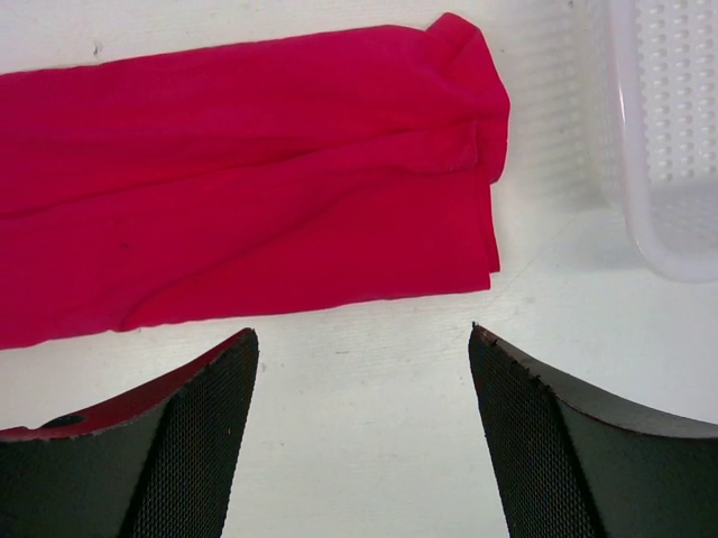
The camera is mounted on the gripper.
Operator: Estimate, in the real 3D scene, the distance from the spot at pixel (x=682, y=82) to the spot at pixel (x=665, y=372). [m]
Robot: 0.218 metres.
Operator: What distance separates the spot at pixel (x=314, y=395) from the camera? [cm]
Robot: 35.3 centimetres.
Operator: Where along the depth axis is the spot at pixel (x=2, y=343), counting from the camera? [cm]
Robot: 33.3 centimetres.
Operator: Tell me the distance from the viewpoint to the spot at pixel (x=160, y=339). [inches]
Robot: 13.6 inches.
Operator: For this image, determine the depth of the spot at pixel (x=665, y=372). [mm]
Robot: 349 millimetres.
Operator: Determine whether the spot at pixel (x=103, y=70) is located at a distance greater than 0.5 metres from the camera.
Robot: No.
